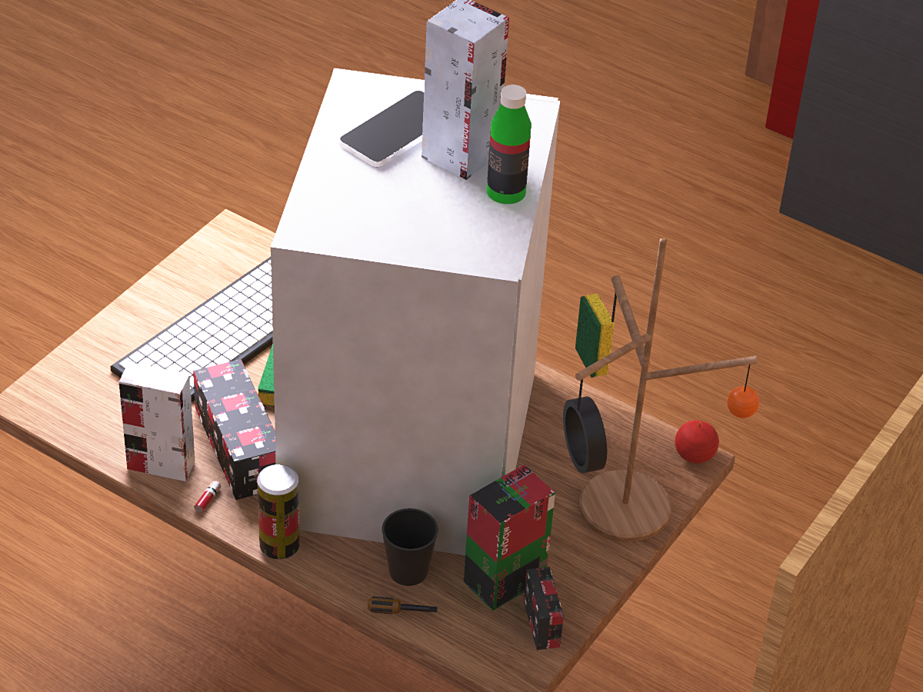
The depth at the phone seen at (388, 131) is 2.62 m.
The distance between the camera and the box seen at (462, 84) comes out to 2.48 m.
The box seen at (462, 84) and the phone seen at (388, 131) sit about 0.17 m from each other.
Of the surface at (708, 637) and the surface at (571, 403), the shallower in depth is the surface at (571, 403).
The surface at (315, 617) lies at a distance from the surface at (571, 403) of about 1.07 m.
